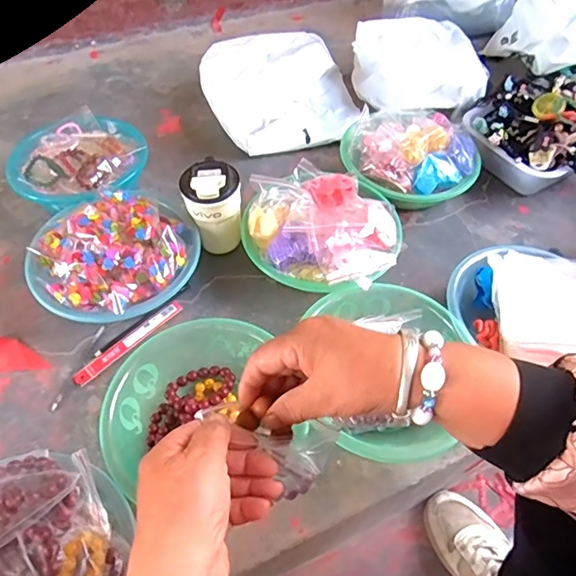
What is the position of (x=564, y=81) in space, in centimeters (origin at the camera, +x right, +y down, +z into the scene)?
(49.6, -37.1, 86.2)

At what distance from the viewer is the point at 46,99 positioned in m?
1.054

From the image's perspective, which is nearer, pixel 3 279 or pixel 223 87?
pixel 3 279

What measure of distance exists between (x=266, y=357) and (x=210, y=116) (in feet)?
2.658

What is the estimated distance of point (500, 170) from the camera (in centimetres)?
88.3

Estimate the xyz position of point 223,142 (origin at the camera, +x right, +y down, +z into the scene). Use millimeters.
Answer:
(-130, -290, 957)

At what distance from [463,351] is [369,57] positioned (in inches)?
35.30

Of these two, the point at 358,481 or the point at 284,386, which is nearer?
the point at 284,386

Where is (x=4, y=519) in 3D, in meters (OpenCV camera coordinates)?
(-0.261, 0.213, 0.441)

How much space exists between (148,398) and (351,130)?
1.932ft

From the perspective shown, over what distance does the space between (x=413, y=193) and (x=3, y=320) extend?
665mm

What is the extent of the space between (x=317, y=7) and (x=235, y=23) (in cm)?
24.5

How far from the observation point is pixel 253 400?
335 mm

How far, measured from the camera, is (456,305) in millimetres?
653

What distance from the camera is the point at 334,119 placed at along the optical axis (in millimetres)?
985

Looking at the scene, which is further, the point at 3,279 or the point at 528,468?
the point at 3,279

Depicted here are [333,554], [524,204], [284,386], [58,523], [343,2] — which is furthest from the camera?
[343,2]

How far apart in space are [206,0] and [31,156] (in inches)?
28.48

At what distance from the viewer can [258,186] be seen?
30.22 inches

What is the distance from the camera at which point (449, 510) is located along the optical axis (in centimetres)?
69.8

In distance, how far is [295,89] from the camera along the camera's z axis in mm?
1002

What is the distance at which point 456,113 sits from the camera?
3.119 feet

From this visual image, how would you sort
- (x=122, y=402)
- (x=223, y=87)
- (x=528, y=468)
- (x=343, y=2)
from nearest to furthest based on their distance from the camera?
1. (x=528, y=468)
2. (x=122, y=402)
3. (x=223, y=87)
4. (x=343, y=2)
